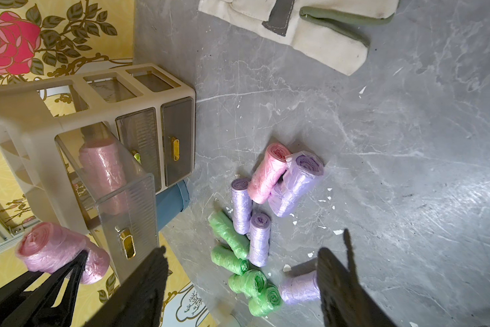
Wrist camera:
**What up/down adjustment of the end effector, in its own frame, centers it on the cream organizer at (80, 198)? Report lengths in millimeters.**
It's 156 millimeters down.

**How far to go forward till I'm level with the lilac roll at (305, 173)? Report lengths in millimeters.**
163 millimeters or so.

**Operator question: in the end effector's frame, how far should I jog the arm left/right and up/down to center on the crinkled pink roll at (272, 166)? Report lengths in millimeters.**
Shift 48 millimeters right and 91 millimeters down.

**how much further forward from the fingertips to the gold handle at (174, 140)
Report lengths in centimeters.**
31.5 centimeters or so.

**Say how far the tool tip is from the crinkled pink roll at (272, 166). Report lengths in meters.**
approx 0.222 meters

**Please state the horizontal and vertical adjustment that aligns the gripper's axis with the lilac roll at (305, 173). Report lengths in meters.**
The in-plane displacement from the gripper axis to the lilac roll at (305, 173) amounts to 0.083 meters right and 0.077 meters down.

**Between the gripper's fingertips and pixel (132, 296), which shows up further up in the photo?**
In the photo, the gripper's fingertips appear further up.

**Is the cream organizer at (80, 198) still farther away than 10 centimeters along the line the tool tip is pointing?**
yes

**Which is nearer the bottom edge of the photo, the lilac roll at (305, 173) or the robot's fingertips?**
The robot's fingertips are nearer the bottom of the photo than the lilac roll at (305, 173).

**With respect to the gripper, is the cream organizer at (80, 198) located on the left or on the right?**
Left, that's it.

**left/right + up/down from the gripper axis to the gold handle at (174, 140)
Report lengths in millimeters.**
It's 120 millimeters left and 117 millimeters down in the gripper's frame.

